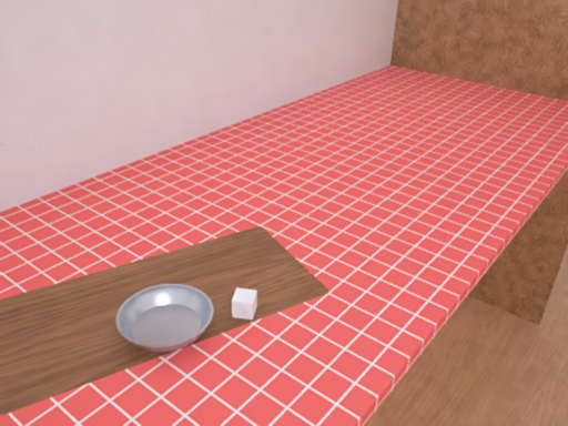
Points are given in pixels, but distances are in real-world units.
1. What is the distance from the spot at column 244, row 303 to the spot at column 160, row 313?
0.124 metres.
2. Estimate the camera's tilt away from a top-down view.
60 degrees.
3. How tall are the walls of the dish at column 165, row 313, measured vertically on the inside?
0.023 metres.
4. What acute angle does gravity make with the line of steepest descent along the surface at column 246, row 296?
89 degrees.
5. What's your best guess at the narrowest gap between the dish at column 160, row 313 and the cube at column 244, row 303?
0.028 metres.
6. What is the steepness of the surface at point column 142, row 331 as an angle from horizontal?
0 degrees.
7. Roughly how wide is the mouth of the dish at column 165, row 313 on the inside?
0.124 metres.
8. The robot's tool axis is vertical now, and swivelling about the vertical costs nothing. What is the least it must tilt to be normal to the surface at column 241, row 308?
90 degrees.
